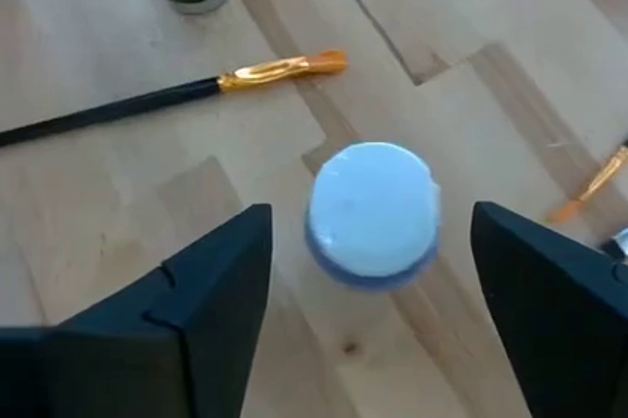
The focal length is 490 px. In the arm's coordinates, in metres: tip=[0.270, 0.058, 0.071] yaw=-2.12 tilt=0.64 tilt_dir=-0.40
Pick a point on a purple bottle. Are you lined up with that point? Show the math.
Purple bottle: pixel (372, 211)
Going straight down, the gripper lands at: (384, 227)
Offset right in the picture ≈ -0.002 m
Offset up in the picture ≈ 0.001 m
Picture right, in the arm's axes = (cos(yaw), sin(yaw)) = (cos(-2.12), sin(-2.12)) = (-0.522, -0.853)
Picture up, in the arm's axes = (-sin(yaw), cos(yaw)) = (0.853, -0.522)
Move = offset right × picture right + offset up × picture up = -0.002 × (-0.522, -0.853) + 0.001 × (0.853, -0.522) = (0.002, 0.001) m
New position = tip + move = (0.270, 0.058) + (0.002, 0.001) = (0.272, 0.059) m
Length of the move = √(0.002² + 0.001²) = 0.002 m
Lined up (within 0.02 m)? 0.002 < 0.02, so yes
